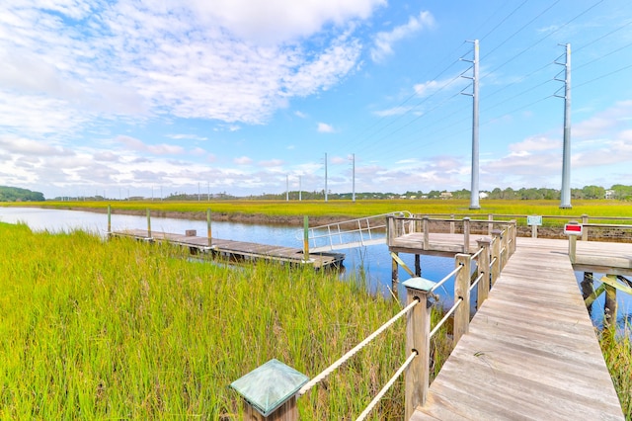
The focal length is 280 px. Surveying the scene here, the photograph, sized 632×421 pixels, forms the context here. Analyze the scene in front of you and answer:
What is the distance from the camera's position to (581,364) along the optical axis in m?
3.12

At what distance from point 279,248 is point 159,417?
1116 centimetres

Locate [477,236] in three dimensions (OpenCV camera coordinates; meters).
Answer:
(7.22, 1.17, 12.44)

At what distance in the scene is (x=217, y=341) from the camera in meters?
3.90

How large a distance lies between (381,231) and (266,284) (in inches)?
975

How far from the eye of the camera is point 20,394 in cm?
277

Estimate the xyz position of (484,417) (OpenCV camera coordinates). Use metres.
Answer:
(1.43, 1.75, 2.36)

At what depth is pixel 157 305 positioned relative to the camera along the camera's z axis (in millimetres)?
4688

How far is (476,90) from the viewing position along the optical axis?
28203mm

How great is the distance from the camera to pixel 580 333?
3.81 meters

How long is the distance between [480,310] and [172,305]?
523 centimetres

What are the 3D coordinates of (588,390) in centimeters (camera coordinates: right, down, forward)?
(262, 173, 268)

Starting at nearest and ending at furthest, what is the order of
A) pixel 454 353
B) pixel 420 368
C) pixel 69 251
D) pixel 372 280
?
1. pixel 420 368
2. pixel 454 353
3. pixel 69 251
4. pixel 372 280

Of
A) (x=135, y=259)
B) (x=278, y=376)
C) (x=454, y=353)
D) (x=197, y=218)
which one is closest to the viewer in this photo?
(x=278, y=376)

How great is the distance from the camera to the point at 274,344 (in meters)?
4.03

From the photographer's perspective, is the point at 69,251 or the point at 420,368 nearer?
the point at 420,368

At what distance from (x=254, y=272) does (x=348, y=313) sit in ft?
8.52

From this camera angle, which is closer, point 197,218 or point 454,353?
point 454,353

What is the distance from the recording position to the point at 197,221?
133 ft

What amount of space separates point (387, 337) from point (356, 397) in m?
1.21

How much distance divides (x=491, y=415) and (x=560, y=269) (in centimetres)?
679

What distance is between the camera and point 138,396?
9.02 feet

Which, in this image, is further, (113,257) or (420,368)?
(113,257)
